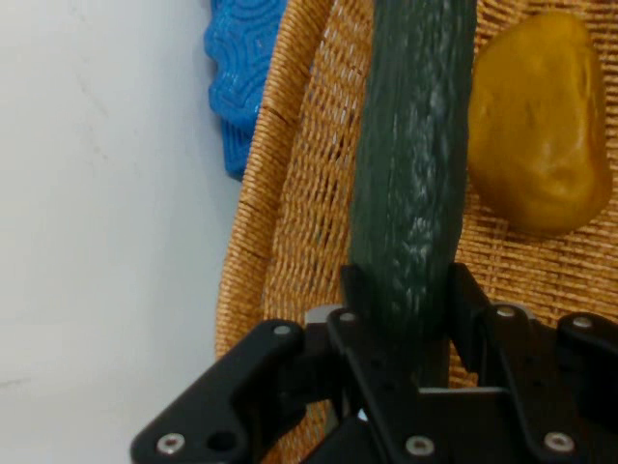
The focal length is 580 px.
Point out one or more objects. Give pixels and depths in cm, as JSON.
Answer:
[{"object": "cucumber", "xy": [415, 174], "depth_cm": 17.6}, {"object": "yellow-brown potato", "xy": [541, 127], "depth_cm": 23.1}]

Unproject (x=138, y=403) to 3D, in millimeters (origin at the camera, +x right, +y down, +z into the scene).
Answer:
(-112, 113, 386)

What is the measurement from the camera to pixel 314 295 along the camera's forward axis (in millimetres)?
293

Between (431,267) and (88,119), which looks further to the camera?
(88,119)

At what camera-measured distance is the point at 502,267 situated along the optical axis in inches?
10.68

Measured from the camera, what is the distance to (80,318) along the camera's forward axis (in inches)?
14.26

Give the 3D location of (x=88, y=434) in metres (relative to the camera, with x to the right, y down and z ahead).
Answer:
(-0.132, 0.121, 0.352)

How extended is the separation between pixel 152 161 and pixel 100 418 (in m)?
0.184

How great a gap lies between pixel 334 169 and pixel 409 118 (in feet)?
0.410

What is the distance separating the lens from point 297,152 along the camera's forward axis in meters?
0.288

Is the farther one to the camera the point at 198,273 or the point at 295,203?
the point at 198,273

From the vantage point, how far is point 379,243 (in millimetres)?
182

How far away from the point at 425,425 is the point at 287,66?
21.0 cm

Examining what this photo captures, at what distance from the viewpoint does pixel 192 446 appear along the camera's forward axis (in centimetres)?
10.2

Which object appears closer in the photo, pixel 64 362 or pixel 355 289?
pixel 355 289

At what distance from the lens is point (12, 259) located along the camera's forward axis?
1.084 feet

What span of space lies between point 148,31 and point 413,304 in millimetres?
369

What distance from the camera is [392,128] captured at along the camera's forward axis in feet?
0.589
